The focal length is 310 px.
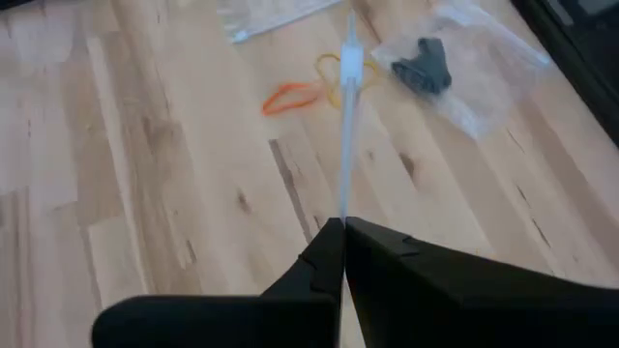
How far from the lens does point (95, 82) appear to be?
396 millimetres

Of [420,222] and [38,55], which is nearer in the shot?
[420,222]

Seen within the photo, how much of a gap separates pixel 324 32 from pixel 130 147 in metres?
0.279

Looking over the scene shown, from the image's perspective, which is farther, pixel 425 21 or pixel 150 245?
pixel 425 21

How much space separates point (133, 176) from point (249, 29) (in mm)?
234

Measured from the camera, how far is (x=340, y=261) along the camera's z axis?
0.071 meters

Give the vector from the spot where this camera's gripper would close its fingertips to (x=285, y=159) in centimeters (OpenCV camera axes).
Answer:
(-3.9, -3.7, 24.9)

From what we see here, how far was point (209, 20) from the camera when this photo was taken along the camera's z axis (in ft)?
1.362

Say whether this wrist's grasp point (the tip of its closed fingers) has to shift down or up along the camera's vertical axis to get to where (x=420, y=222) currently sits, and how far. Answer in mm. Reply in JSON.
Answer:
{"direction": "down", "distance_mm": 31}

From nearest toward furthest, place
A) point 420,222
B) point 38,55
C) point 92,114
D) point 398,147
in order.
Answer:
1. point 420,222
2. point 398,147
3. point 92,114
4. point 38,55

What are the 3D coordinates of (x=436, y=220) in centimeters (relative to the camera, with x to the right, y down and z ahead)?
(13.4, 4.8, 33.3)

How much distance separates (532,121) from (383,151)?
178 mm

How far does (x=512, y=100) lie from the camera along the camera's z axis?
0.368 metres

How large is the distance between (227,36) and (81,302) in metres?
0.350

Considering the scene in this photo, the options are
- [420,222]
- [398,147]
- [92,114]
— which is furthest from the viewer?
[92,114]

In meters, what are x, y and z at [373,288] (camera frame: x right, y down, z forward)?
(0.015, 0.027, 0.075)

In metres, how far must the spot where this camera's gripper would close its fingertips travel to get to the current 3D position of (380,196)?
0.242

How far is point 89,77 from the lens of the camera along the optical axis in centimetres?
39.8

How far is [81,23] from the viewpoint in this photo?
16.62 inches

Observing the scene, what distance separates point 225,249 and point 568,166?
0.387 metres

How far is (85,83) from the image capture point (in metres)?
0.396

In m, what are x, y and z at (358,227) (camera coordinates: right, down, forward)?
(0.014, 0.015, 0.092)

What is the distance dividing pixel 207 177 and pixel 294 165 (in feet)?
0.327

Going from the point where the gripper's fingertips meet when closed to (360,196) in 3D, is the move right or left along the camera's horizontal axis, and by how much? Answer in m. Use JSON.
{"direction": "right", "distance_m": 0.043}

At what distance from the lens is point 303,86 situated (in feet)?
1.256

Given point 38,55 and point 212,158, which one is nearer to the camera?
point 212,158

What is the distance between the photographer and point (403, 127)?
36.4 centimetres
